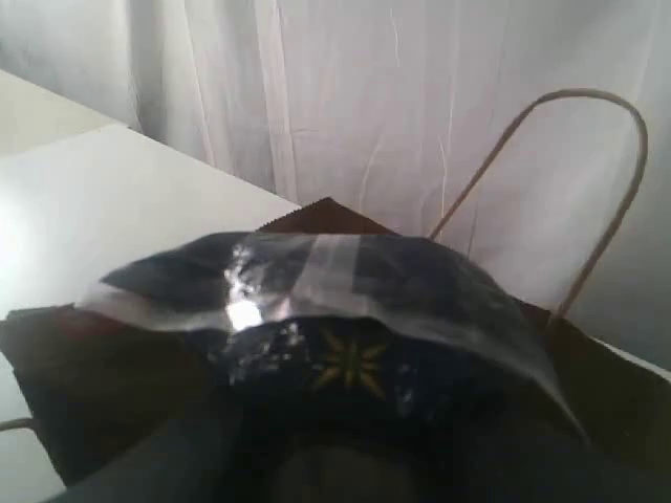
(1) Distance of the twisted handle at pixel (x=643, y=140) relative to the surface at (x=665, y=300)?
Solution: 18.4 cm.
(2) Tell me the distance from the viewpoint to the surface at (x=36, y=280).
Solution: 67.3 cm.
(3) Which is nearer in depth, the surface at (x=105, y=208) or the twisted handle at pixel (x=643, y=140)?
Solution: The twisted handle at pixel (x=643, y=140).
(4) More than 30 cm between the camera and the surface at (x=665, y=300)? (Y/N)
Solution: Y.
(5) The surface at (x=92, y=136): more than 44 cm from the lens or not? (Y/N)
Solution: Y.
